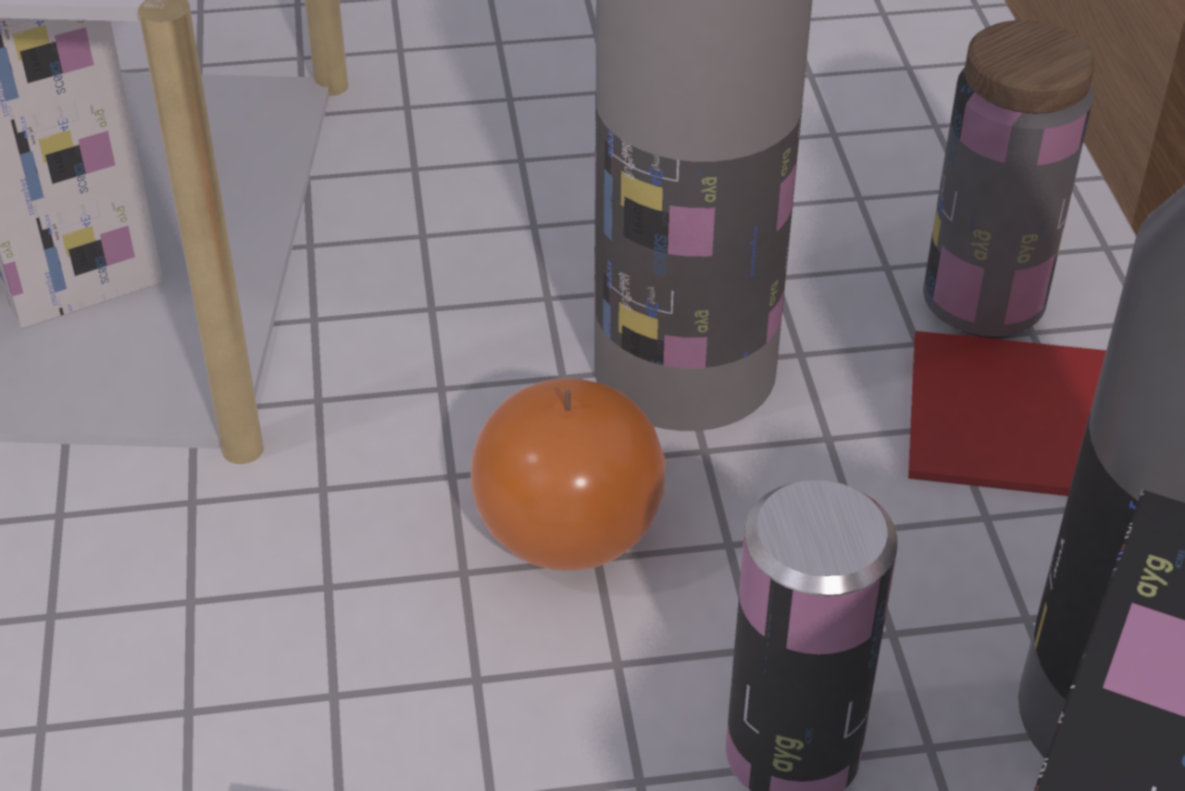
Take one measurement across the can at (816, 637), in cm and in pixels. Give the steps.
Real size ≈ 5.1 cm
Edges: (736, 631), (881, 643)
Size in the image = sqrt((881 - 736)^2 + (643 - 631)^2) = 145 px
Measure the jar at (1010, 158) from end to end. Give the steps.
Real size ≈ 15.4 cm
Edges: (975, 335), (1038, 21)
Size in the image = sqrt((1038 - 975)^2 + (335 - 21)^2) = 320 px
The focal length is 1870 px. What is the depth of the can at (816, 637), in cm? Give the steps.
Depth = focal length * real size / size in the image = 1870 * 5.1 / 145 = 65.8 cm
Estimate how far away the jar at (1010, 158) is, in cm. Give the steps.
Depth = focal length * real size / size in the image = 1870 * 15.4 / 320 = 90.0 cm
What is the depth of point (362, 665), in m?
0.773
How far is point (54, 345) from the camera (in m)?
0.905
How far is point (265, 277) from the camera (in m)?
0.942
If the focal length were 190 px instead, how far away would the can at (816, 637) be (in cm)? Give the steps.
Depth = focal length * real size / size in the image = 190 * 5.1 / 145 = 6.7 cm
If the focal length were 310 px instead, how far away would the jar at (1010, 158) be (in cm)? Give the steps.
Depth = focal length * real size / size in the image = 310 * 15.4 / 320 = 14.9 cm
